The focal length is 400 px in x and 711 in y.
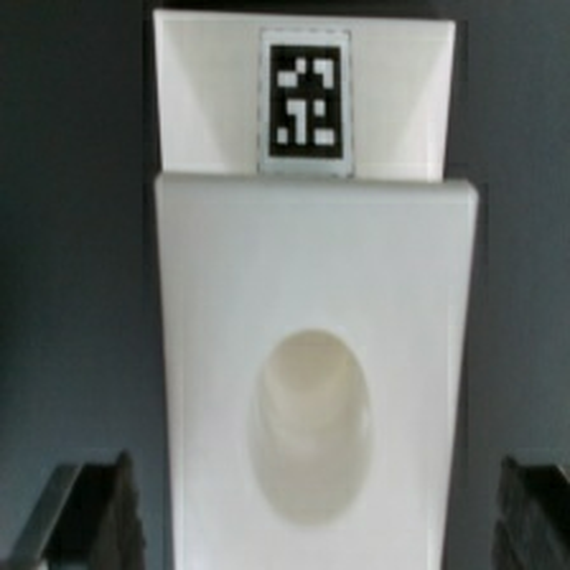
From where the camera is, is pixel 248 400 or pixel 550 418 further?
pixel 550 418

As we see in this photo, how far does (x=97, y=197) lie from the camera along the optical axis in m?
0.14

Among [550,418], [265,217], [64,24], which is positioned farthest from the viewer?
[550,418]

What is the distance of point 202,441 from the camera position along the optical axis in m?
0.08

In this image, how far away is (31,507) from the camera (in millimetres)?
160

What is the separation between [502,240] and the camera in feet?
0.45

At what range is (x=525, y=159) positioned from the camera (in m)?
0.13

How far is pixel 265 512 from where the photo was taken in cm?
8.3

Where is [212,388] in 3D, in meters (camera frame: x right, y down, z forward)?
(-0.015, 0.012, 0.077)

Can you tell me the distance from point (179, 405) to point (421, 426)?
0.156 ft

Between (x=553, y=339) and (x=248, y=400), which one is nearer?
(x=248, y=400)

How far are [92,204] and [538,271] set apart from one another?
0.502 feet

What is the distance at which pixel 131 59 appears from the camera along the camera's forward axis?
0.417 feet

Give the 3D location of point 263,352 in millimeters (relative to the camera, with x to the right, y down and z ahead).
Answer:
(-5, 8, 76)

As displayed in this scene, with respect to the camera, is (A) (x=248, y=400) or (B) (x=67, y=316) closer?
(A) (x=248, y=400)

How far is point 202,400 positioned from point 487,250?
0.349 feet

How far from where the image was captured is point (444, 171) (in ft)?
0.44

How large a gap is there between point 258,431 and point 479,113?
0.310 feet

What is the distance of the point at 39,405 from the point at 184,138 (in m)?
0.09

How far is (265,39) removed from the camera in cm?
11.0

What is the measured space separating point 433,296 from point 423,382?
1.0cm

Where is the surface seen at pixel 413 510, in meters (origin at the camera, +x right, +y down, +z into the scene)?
(0.026, 0.027, 0.083)

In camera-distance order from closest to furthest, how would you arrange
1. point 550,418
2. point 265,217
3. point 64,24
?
point 265,217 → point 64,24 → point 550,418
